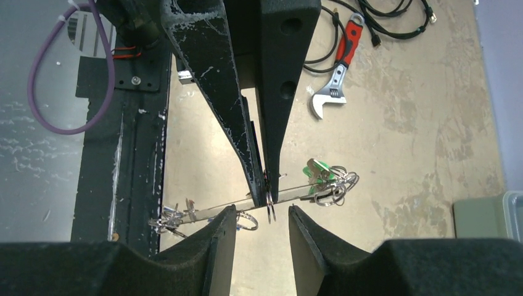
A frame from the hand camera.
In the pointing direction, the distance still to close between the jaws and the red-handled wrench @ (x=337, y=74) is 37.5 cm.
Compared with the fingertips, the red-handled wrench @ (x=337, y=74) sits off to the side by 13.7 cm to the right.
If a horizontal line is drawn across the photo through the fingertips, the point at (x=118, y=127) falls above it.
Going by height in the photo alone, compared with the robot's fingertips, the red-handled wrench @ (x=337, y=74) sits higher.
